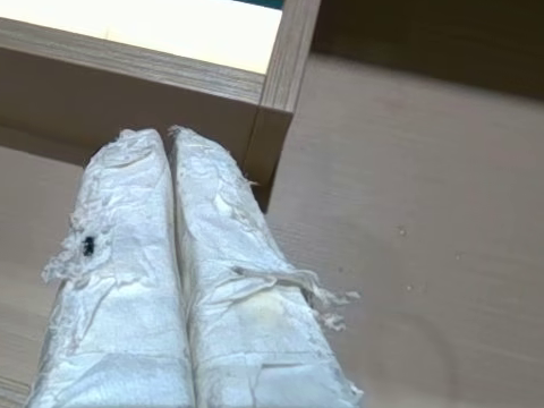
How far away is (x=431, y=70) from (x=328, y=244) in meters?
0.144

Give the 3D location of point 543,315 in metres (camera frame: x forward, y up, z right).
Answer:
(0.492, -0.067, 0.157)

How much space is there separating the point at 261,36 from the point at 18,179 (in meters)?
0.210

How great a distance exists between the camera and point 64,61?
1.213 ft

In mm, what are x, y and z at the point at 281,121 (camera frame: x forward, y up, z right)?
(391, 42, 2)

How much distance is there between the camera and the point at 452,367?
18.63 inches

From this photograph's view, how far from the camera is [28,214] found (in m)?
0.459

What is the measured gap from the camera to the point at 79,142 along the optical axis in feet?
1.534

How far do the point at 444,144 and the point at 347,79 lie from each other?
76 mm

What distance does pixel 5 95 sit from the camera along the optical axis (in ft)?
1.389

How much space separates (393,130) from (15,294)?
27.0 centimetres

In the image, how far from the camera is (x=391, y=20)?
54.2cm

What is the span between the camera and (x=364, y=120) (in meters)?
0.515

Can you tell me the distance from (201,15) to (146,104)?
18.2 cm

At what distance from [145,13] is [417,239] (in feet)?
0.831

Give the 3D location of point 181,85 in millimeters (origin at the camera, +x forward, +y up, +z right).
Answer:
(374, 60, -48)

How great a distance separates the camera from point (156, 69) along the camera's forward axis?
0.375 metres

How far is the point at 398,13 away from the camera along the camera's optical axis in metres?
0.544
